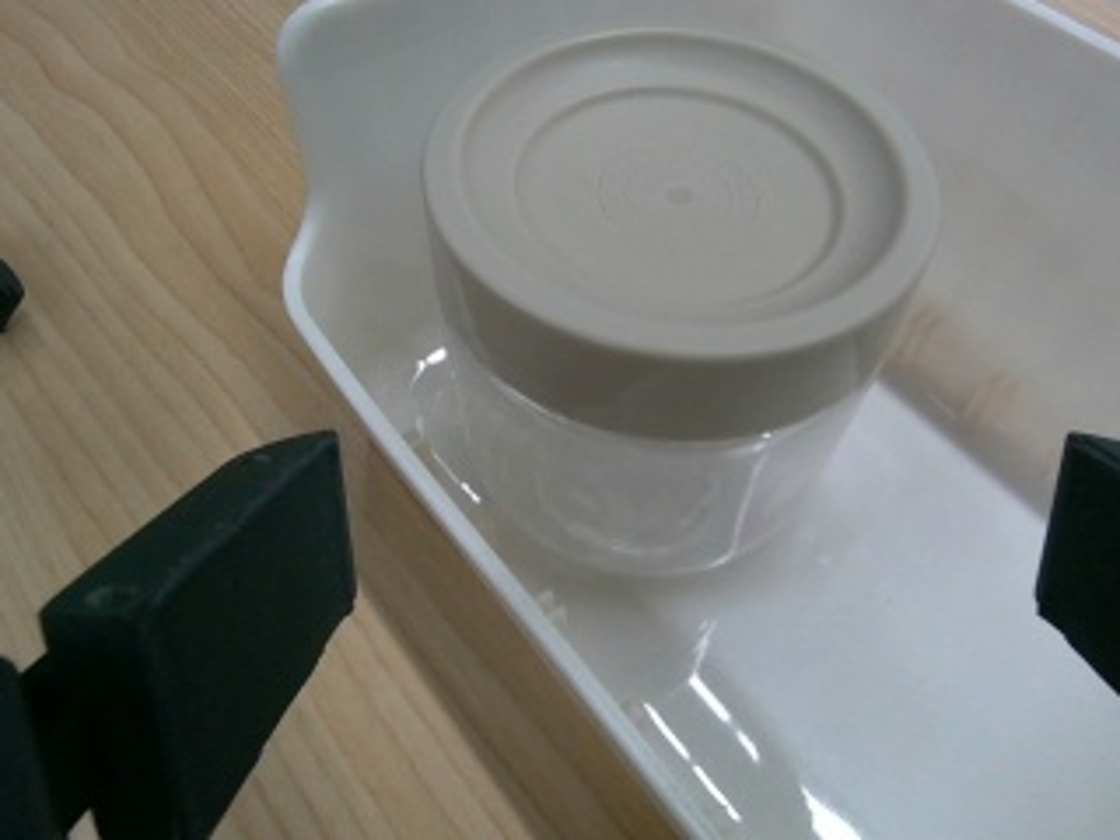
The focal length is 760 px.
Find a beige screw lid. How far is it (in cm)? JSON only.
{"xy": [680, 197], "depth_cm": 12.1}
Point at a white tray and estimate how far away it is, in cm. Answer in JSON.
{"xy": [834, 691], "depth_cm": 16.1}
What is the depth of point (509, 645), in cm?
16.4
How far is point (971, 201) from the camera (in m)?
0.176
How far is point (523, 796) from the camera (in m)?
0.148
